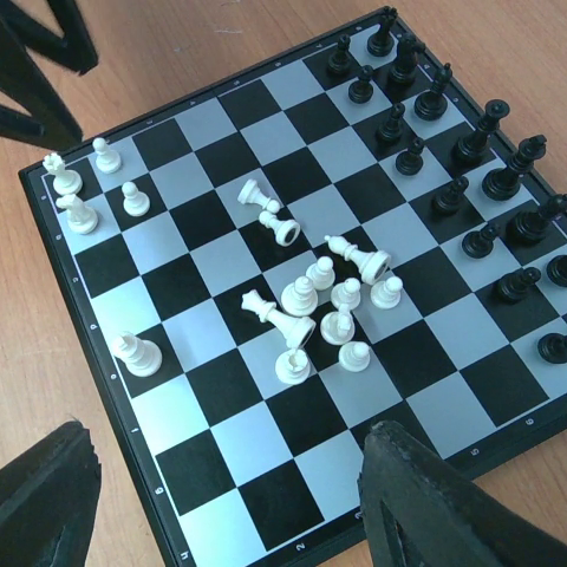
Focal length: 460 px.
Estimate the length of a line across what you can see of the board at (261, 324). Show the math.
True span ≈ 27.7 cm
Endpoints: (101, 396), (547, 197)
Span in the image = sqrt((547 - 101)^2 + (396 - 197)^2) = 488 px
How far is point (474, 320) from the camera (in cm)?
24.5
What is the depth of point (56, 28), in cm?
36.6
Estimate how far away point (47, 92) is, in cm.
17.2
